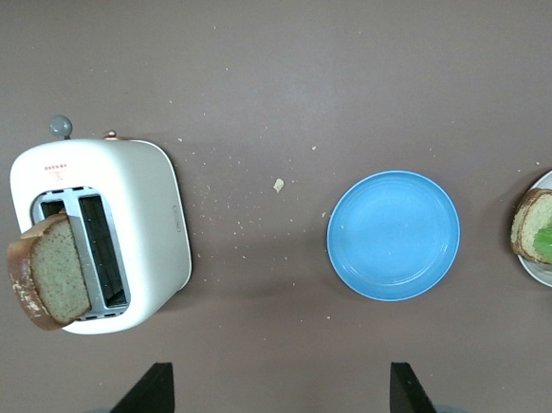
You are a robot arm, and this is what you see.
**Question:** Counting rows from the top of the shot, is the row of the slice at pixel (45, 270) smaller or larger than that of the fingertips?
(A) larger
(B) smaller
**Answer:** B

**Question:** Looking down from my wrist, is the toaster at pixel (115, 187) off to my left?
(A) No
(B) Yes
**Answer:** B

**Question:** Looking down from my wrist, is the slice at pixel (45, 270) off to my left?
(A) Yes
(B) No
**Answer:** A

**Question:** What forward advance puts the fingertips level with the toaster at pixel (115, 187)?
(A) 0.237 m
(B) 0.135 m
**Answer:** A

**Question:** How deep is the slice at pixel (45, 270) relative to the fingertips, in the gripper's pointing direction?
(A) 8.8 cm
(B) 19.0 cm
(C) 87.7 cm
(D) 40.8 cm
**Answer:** B

